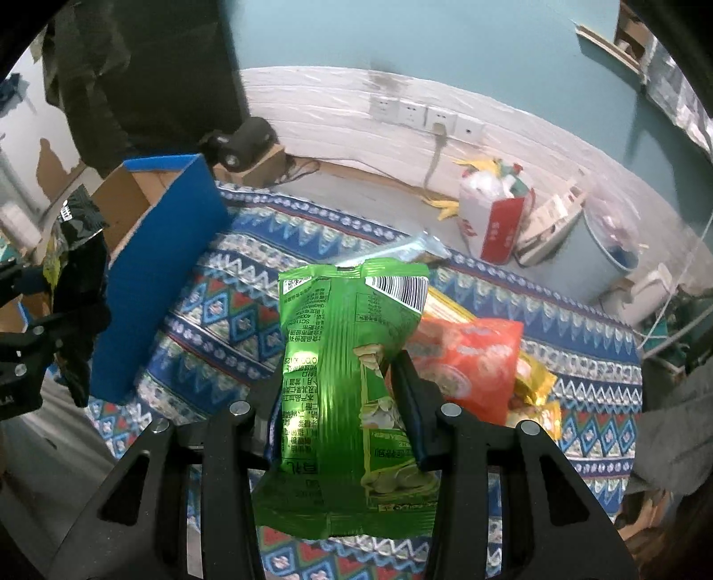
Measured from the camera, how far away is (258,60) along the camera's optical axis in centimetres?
66.1

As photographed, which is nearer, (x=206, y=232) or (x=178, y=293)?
(x=178, y=293)

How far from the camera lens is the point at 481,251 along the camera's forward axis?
689 mm

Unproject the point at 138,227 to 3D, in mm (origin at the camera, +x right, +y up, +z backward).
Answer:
(-209, 62, -216)

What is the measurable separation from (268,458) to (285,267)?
26.8 cm

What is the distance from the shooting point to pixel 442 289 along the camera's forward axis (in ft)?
0.98

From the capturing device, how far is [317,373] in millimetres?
85

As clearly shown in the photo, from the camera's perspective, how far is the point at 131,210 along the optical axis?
37.6 centimetres

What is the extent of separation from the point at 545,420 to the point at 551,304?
0.458 ft

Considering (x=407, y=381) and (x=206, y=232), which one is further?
(x=206, y=232)

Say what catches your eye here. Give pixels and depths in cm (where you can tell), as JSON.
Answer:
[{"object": "pale blue bin", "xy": [597, 259]}, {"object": "gold pack", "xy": [535, 384], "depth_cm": 22.6}, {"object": "green snack bag", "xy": [348, 379], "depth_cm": 8.3}, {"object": "patterned cloth", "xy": [223, 312], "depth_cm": 28.0}, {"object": "orange-red pack", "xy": [468, 362], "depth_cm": 21.1}]

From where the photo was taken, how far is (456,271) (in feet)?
0.98

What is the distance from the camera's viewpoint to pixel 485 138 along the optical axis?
24.48 inches

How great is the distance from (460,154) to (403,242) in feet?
2.00

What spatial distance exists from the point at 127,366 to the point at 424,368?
31.9 cm

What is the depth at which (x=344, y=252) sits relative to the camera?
1.055 feet

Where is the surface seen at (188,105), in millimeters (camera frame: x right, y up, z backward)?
(-498, 580, -624)

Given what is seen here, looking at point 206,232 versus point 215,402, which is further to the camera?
point 206,232
